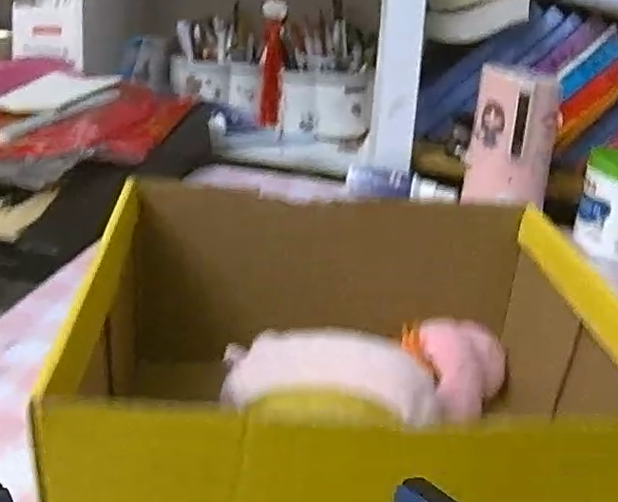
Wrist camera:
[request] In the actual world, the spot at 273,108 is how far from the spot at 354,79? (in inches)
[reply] 7.3 in
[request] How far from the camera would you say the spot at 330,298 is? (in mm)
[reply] 435 mm
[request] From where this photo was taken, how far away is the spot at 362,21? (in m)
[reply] 1.012 m
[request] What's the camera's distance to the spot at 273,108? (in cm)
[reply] 80.4 cm
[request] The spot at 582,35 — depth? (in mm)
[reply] 786 mm
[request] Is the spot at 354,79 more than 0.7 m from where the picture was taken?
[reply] Yes
